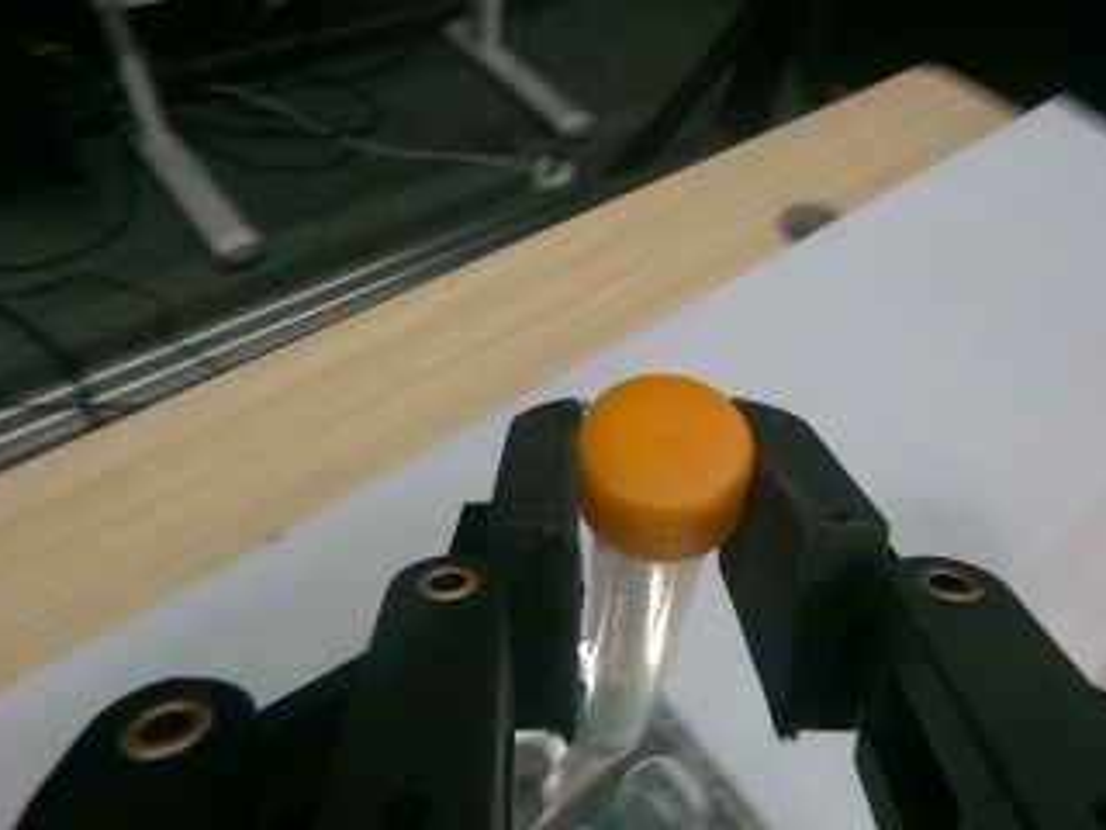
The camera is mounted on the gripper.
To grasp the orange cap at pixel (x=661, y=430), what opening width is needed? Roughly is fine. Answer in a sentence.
A grasp on the orange cap at pixel (x=661, y=430) requires a jaw opening of about 2 centimetres.
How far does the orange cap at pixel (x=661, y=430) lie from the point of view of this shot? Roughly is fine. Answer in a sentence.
The range from the camera to the orange cap at pixel (x=661, y=430) is 9 centimetres.
